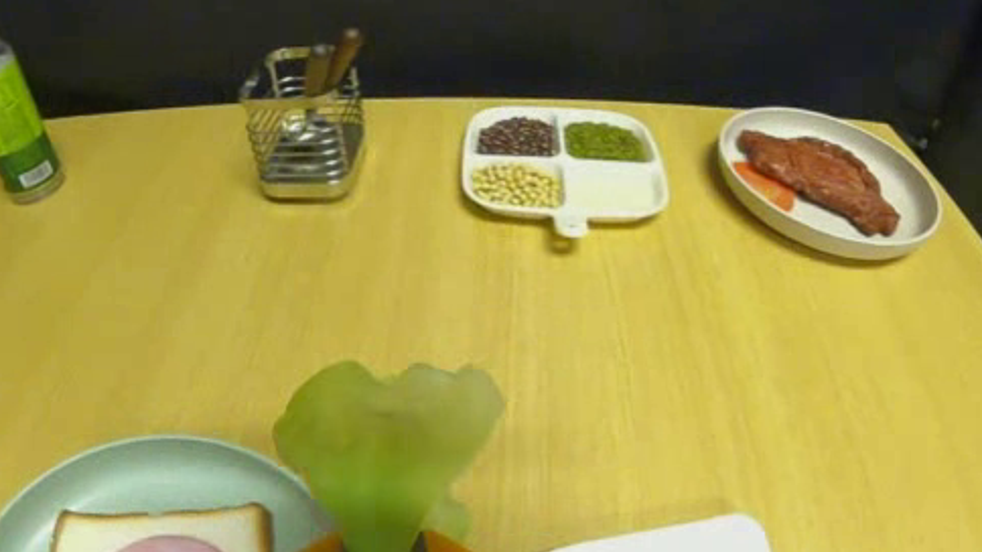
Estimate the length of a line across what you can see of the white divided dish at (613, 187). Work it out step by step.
Actual span ~ 16.4 cm
Edges: (460, 169), (663, 176)
Span in pixels = sqrt((663 - 460)**2 + (176 - 169)**2) = 203 px
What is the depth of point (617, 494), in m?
0.309
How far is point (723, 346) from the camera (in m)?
0.378
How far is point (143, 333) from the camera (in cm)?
42.7
